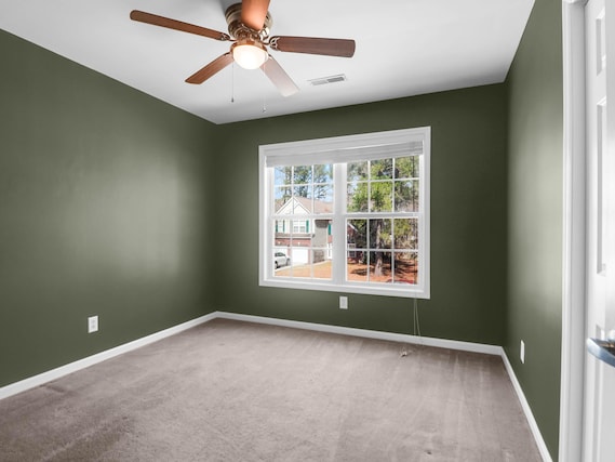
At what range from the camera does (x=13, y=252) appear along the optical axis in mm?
2467

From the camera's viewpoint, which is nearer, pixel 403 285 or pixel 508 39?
pixel 508 39

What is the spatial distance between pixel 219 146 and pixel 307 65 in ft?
6.58

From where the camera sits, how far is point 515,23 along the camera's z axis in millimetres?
2264

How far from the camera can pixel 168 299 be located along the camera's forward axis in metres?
3.79

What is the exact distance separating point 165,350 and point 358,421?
209 cm

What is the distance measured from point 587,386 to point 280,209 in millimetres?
3404

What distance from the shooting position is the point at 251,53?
6.60 feet

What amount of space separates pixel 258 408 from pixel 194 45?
8.72 ft

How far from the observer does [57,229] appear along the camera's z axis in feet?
9.00

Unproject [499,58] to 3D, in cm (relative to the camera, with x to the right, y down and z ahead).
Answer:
(155, -139, 273)

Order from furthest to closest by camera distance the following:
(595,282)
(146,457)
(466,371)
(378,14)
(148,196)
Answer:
1. (148,196)
2. (466,371)
3. (378,14)
4. (146,457)
5. (595,282)

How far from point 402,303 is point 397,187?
123 cm

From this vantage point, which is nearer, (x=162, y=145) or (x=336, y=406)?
(x=336, y=406)

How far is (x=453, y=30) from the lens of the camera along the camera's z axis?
236 cm

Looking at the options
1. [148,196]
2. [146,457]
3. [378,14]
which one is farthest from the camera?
[148,196]

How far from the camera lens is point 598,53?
4.33 feet

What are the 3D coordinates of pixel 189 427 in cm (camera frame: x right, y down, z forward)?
(-71, 118, 205)

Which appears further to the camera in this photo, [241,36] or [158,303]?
[158,303]

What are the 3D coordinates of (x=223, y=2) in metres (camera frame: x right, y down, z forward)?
(-0.51, -1.39, 2.08)

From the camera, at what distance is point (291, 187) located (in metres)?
4.23

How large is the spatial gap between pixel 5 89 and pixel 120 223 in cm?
130

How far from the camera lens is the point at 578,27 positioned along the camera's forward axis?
4.71 feet
